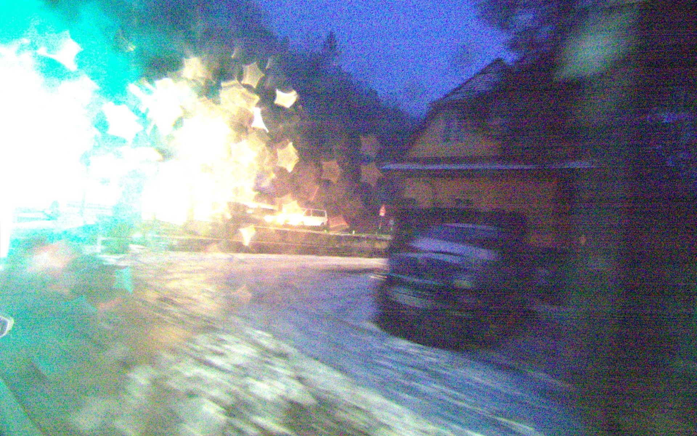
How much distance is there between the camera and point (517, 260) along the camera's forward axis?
17.7 feet

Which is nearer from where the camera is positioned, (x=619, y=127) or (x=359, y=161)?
(x=619, y=127)

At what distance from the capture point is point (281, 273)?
31.4ft

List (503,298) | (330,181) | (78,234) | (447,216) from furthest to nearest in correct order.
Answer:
(330,181) > (78,234) > (447,216) > (503,298)

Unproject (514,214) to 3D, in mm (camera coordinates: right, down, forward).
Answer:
(5291, -421, 11553)

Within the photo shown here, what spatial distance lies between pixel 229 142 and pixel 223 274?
2059 inches

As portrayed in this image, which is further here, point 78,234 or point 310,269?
point 78,234

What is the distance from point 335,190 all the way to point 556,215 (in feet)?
142

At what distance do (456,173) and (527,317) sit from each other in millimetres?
6378

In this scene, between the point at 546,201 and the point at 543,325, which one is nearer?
the point at 543,325

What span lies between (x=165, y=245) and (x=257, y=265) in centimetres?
387

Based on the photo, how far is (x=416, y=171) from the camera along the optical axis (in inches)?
519

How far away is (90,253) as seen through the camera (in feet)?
30.3

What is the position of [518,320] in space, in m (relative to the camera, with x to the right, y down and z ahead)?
(3.09, 1.63, 6.58)

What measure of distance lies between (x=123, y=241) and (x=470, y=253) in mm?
8875

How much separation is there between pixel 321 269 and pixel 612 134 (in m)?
10.1

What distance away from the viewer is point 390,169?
1379cm

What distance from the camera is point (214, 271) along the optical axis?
29.0 ft

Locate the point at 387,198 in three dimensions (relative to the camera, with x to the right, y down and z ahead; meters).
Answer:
(3.70, -2.80, 35.12)

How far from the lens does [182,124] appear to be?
5188 cm

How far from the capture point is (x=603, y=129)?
7.19 feet

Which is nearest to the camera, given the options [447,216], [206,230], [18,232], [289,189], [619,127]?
[619,127]

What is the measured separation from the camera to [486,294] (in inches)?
180
